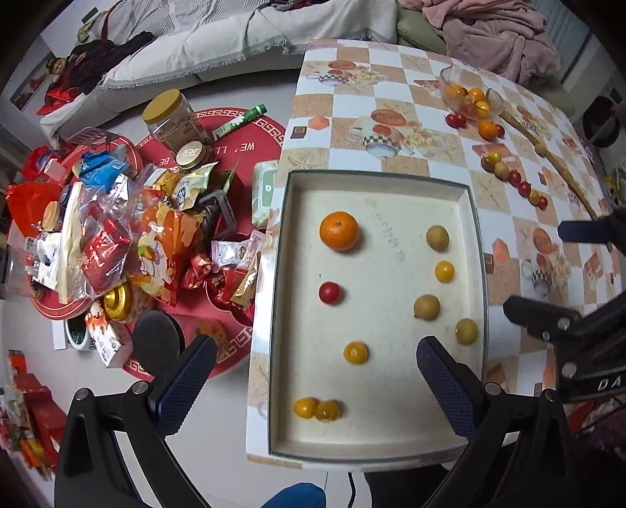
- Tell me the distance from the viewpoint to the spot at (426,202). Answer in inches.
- 10.3 in
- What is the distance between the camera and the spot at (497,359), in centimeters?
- 21.4 cm
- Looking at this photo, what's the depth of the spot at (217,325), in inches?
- 16.4 in
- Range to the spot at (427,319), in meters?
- 0.215 m
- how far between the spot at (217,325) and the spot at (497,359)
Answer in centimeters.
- 45.1 cm
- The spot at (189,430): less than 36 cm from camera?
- no
